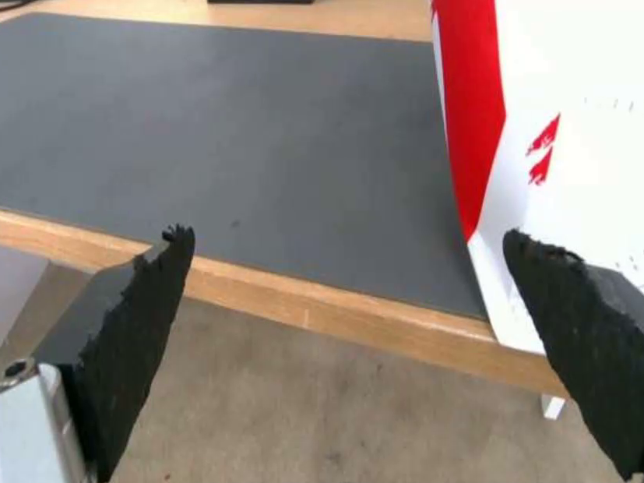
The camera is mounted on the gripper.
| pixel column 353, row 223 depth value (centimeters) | 29 |
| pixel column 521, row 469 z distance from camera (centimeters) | 104 |
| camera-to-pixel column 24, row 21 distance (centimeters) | 64 |
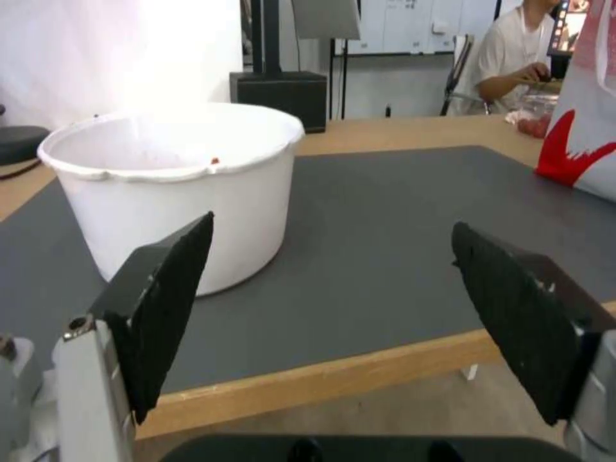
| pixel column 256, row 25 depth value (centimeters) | 93 |
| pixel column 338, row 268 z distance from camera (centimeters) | 32 |
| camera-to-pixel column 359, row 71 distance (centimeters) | 314 |
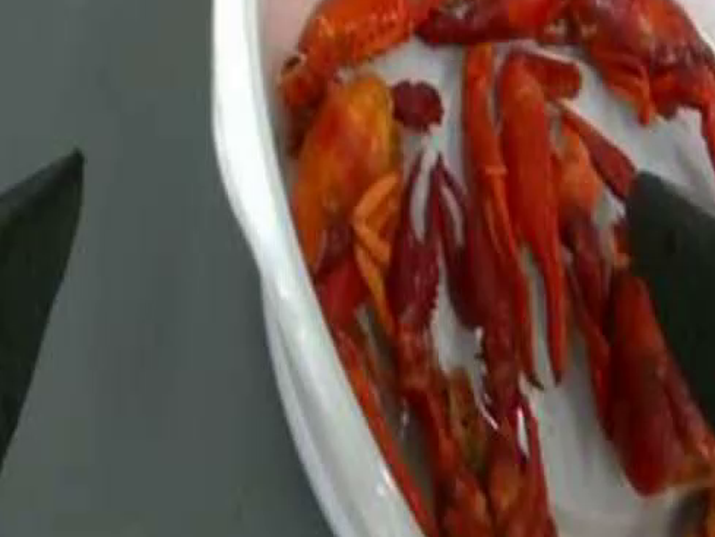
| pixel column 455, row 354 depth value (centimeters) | 19 |
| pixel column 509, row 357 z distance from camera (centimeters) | 19 |
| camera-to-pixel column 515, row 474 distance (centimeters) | 18 |
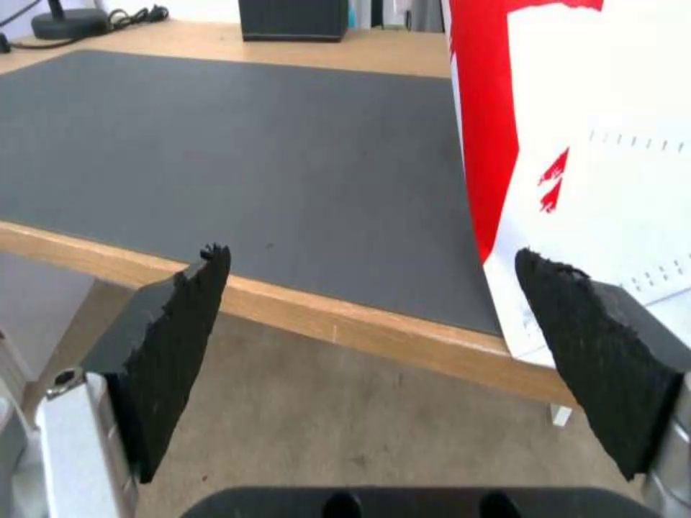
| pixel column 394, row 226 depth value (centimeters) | 31 |
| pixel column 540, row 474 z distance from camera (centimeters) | 103 |
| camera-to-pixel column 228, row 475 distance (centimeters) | 103 |
